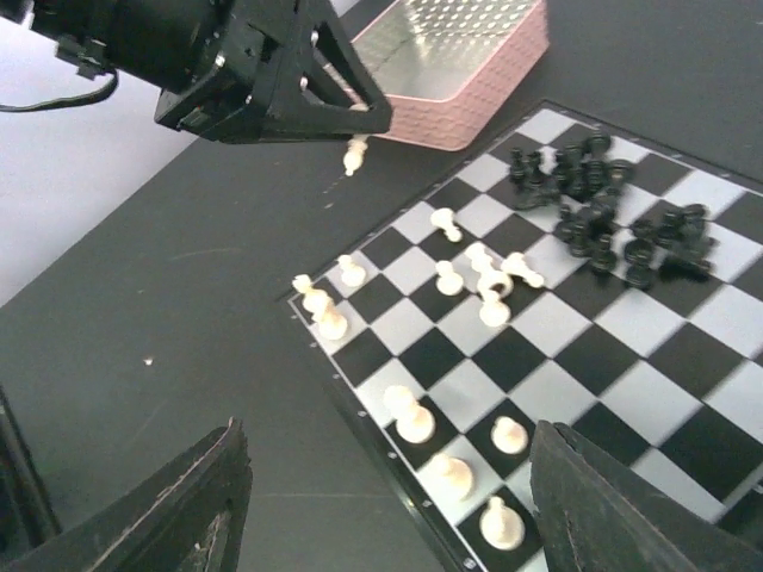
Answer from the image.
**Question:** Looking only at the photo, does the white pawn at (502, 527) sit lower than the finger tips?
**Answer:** yes

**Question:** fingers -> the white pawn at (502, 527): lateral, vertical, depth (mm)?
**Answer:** 49 mm right, 105 mm down, 61 mm forward

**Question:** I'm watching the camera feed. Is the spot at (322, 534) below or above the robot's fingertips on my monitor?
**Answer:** below

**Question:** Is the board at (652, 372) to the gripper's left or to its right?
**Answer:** right

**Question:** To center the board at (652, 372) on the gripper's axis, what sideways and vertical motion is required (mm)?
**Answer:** 133 mm right, 67 mm down

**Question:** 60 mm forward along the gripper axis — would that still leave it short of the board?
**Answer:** yes

